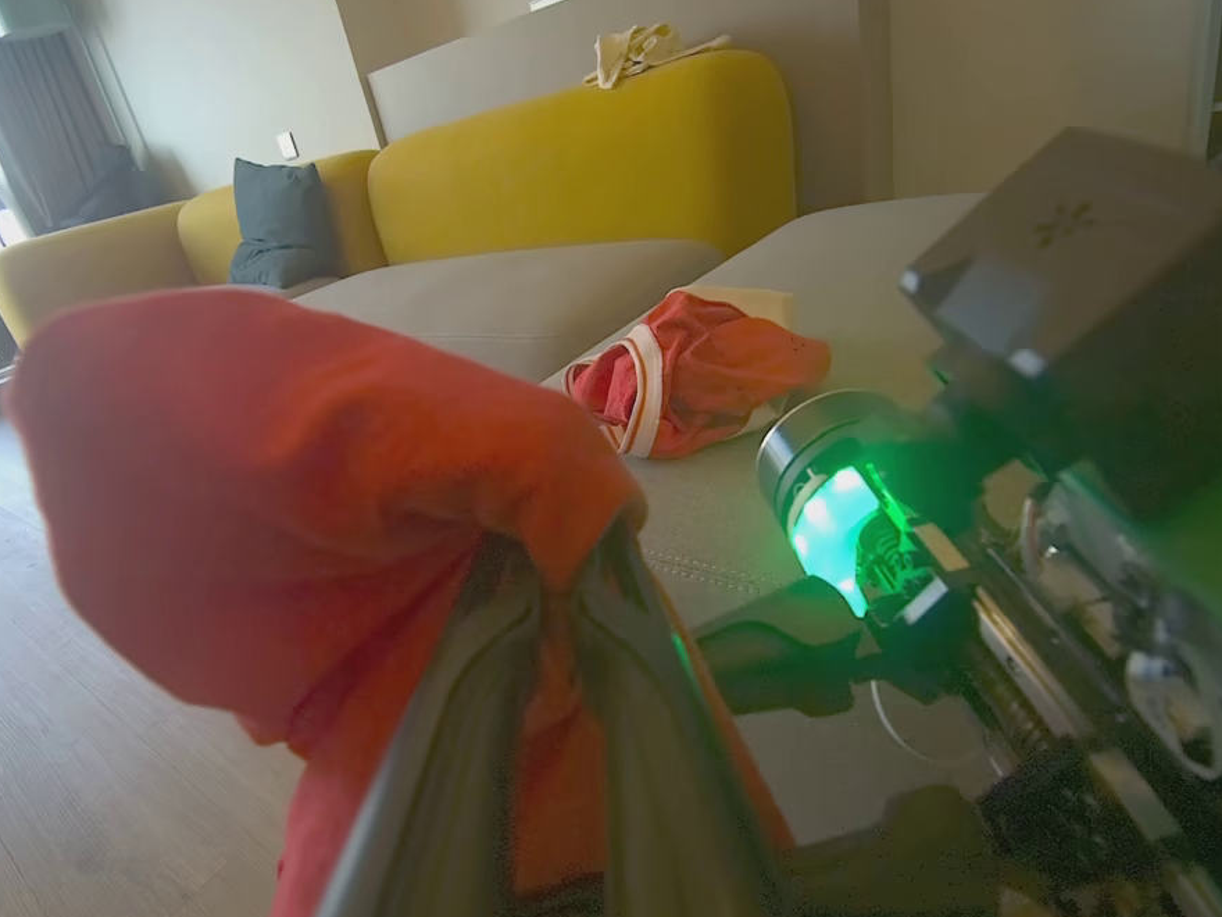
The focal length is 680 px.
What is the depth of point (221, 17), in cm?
233.5
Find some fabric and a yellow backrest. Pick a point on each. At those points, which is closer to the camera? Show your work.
Fabric: pixel (683, 384), depth ≈ 50.2 cm
Yellow backrest: pixel (653, 159), depth ≈ 137.9 cm
Comparison: 50.2 < 137.9
Closer: fabric
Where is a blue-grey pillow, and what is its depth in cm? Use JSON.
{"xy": [288, 252], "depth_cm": 192.7}
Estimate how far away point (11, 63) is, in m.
2.746
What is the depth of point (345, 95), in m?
2.188
